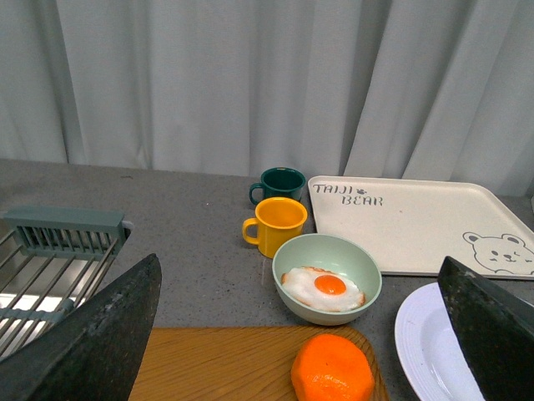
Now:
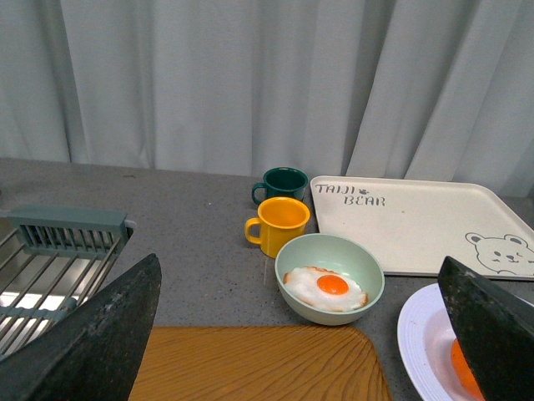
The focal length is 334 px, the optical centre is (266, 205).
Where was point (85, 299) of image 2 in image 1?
[83, 300]
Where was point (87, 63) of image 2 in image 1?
[83, 64]
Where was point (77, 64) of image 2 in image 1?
[73, 65]
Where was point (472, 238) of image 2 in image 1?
[470, 237]
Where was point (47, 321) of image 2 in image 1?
[44, 322]
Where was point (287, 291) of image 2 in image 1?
[284, 292]
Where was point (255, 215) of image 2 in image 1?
[253, 216]
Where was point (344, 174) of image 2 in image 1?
[341, 174]
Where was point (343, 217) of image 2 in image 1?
[341, 217]
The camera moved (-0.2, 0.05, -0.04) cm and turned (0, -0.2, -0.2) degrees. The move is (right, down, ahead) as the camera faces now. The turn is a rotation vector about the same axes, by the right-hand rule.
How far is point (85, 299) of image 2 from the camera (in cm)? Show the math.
Match in image 1: (83, 300)
Lens distortion: small
With the camera's turn undone = (83, 300) rotated by (0, 0.2, 0.2) degrees = (84, 299)
Shift in x = 84 - 85 = -1 px, too small to triangulate
Depth ≈ 44.8 cm
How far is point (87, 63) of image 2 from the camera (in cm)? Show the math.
Match in image 1: (83, 64)
Lens distortion: small
With the camera's turn undone = (83, 64) rotated by (0, 0.2, 0.2) degrees = (85, 64)
Shift in x = 85 - 87 = -2 px, too small to triangulate
Depth ≈ 58.1 cm
